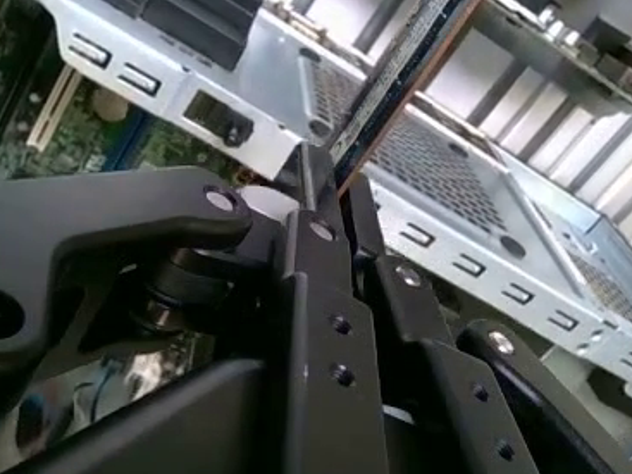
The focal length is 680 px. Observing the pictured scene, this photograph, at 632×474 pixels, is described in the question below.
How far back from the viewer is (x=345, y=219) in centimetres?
13.9

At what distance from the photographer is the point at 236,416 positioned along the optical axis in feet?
0.255

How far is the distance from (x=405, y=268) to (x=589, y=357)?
0.509 ft

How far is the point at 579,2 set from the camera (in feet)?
1.136

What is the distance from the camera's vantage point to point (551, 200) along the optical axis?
0.404 meters

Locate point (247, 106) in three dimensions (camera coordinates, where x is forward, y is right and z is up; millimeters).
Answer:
(194, -20, 38)

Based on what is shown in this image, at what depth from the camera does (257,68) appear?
0.229 meters

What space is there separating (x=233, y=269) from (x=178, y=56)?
106mm

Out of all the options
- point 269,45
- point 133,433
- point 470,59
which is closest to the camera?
point 133,433

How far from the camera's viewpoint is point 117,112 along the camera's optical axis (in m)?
0.351

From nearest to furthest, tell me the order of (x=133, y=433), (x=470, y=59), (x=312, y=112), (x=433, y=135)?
(x=133, y=433)
(x=312, y=112)
(x=433, y=135)
(x=470, y=59)

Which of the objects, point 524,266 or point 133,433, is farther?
point 524,266

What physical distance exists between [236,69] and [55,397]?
0.330 meters

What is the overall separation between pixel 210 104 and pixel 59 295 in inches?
4.62

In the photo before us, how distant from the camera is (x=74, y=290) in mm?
88

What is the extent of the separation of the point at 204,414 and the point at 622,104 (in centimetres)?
36.5

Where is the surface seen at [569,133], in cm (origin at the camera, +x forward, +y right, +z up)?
(39.2, 14.5, 5.9)

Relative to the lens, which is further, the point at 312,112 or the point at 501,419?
the point at 312,112

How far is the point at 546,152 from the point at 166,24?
0.878ft

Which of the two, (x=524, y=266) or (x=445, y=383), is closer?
(x=445, y=383)

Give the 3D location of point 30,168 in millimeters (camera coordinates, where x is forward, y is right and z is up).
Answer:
(369, -158, 38)

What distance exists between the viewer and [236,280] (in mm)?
106

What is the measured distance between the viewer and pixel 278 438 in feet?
0.235
